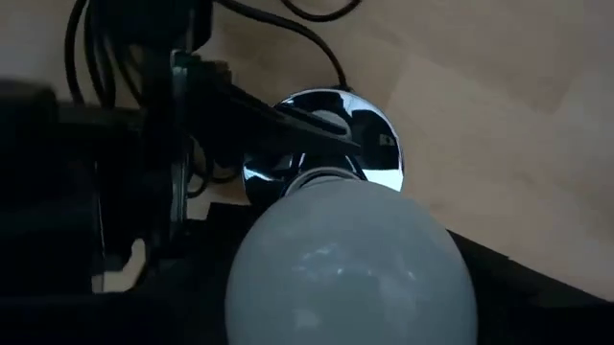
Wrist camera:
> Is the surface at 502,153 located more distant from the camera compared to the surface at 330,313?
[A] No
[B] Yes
[B] Yes
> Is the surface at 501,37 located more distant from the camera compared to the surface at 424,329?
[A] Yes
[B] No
[A] Yes
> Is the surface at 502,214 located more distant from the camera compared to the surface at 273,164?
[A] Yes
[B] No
[A] Yes
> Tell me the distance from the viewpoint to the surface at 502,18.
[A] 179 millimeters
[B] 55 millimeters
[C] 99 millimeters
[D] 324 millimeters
[A] 179 millimeters
